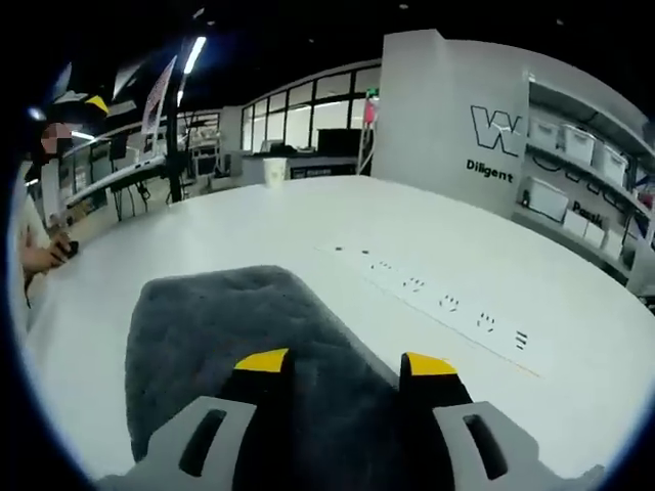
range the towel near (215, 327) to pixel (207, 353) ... 0.024 m
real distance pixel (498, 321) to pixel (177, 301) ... 0.299 m
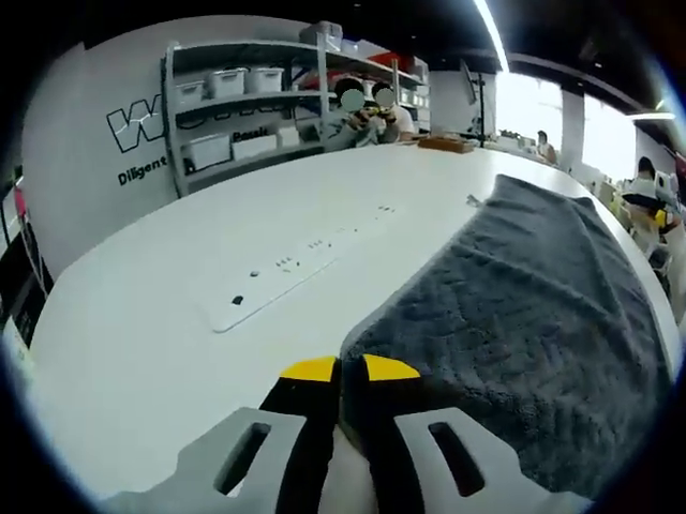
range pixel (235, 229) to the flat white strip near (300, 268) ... 0.151 m
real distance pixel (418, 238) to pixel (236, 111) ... 2.543 m
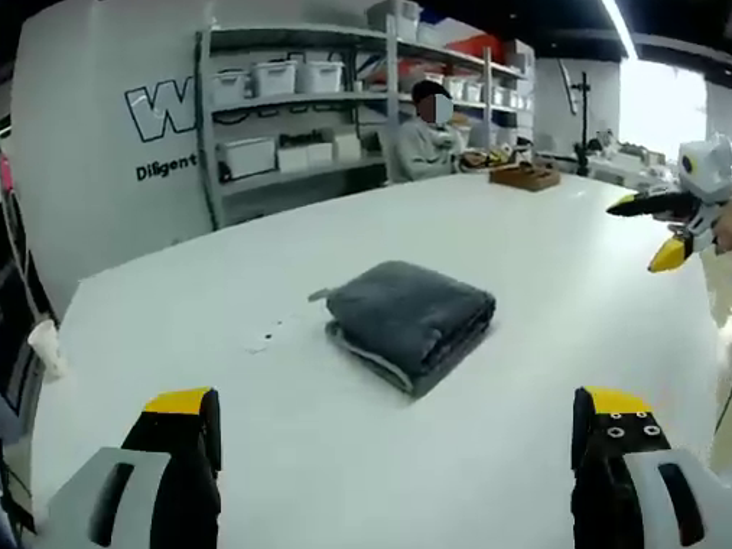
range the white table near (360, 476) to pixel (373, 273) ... 0.273 m
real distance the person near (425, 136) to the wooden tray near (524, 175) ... 0.666 m
